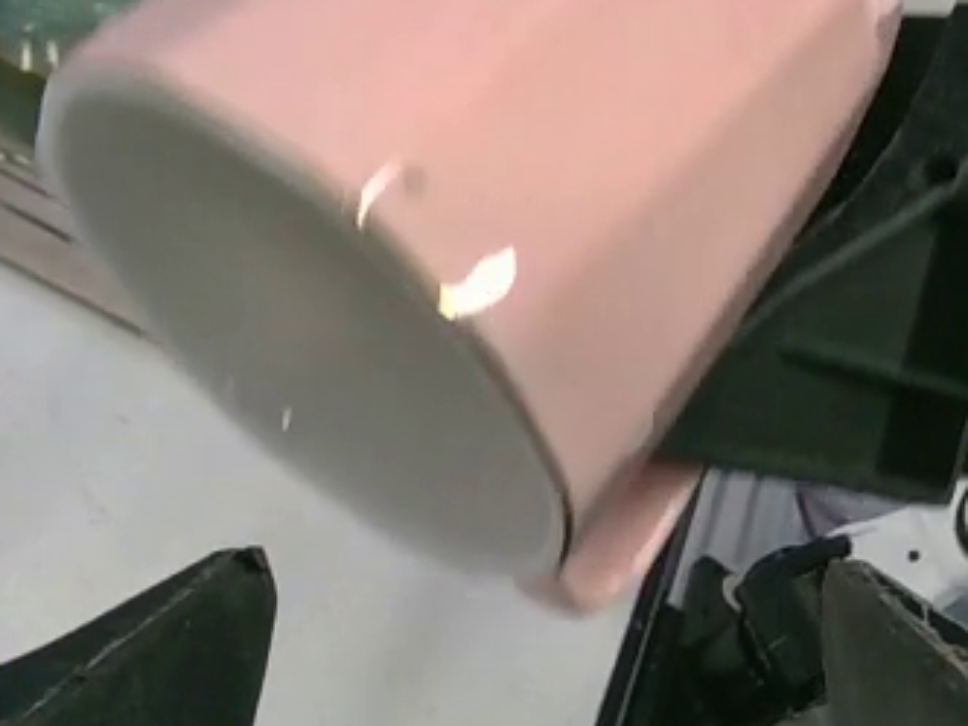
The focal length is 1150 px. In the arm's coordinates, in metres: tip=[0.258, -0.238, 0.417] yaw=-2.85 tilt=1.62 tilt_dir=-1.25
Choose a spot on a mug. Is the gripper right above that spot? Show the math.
Mug: at (500, 144)
Going straight down, the gripper lands at: (538, 579)
Offset right in the image: about -0.035 m
Offset up in the image: about 0.006 m
Image right, in the arm's axes = (cos(yaw), sin(yaw)) = (cos(-2.85), sin(-2.85)) = (-0.958, -0.287)
Image up, in the arm's axes = (-sin(yaw), cos(yaw)) = (0.287, -0.958)
Move = offset right * image right + offset up * image up = -0.035 * (-0.958, -0.287) + 0.006 * (0.287, -0.958) = (0.035, 0.004) m
Goal = tip + move = (0.258, -0.238) + (0.035, 0.004) = (0.293, -0.234) m
Distance to move = sqrt(0.035^2 + 0.004^2) = 0.035 m
Lined up (within 0.02 m)? 0.035 >= 0.02, so no
